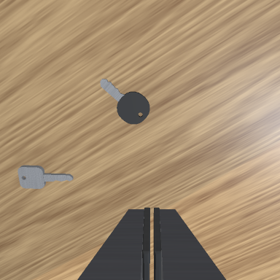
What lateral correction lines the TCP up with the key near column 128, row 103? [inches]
Roughly 0.8 in left.
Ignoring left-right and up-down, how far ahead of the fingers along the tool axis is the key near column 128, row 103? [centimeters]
14.3 cm ahead.
